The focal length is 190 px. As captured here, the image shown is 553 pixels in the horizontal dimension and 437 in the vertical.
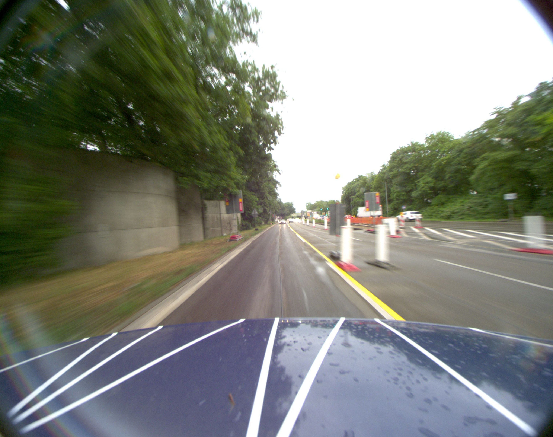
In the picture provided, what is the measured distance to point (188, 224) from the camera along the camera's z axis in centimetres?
1285

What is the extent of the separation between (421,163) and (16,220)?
51.8 meters

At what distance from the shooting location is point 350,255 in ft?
19.1

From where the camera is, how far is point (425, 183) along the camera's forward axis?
3738 cm

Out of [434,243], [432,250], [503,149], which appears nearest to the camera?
[432,250]

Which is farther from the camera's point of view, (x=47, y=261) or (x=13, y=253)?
(x=47, y=261)

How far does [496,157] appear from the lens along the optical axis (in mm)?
20989

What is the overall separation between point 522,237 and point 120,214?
19724mm

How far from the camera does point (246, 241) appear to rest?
13674 millimetres

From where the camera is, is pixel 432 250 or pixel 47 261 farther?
pixel 432 250

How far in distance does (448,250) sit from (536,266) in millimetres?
2762

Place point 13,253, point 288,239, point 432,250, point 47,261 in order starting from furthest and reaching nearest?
point 288,239 → point 432,250 → point 47,261 → point 13,253

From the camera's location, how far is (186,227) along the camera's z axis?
41.8ft

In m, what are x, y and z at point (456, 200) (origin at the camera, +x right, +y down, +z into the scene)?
(30.26, -3.47, 32.95)

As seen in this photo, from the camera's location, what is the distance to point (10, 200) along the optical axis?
12.9ft

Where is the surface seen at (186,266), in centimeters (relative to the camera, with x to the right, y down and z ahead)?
(-300, 153, 642)

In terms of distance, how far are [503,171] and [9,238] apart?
42.2 meters

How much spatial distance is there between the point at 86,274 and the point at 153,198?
143 inches

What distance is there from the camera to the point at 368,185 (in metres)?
62.3

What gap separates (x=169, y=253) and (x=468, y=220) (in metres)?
34.6

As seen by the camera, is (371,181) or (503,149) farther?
(371,181)

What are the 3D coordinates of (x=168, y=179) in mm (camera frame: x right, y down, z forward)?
(-5475, -2044, 9747)

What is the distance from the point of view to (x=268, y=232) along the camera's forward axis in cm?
2320
